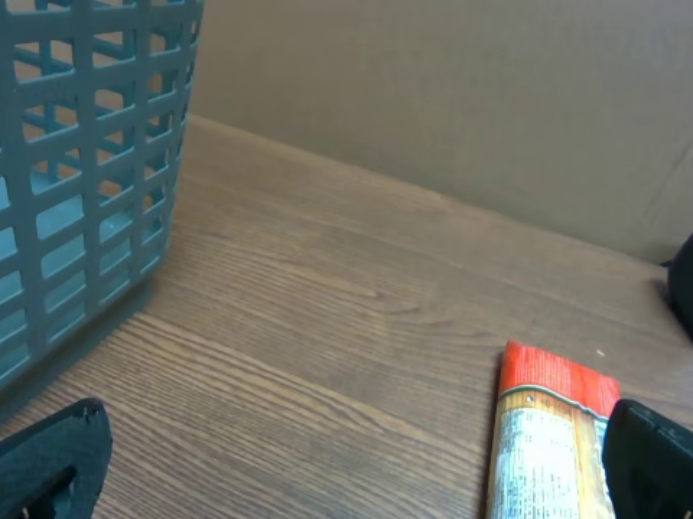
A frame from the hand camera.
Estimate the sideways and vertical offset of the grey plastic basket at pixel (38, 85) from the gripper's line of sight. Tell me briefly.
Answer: Jog 11.3 cm to the left and 5.5 cm up.
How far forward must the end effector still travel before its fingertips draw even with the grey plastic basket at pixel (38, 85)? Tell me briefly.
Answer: Something like 11.0 cm.
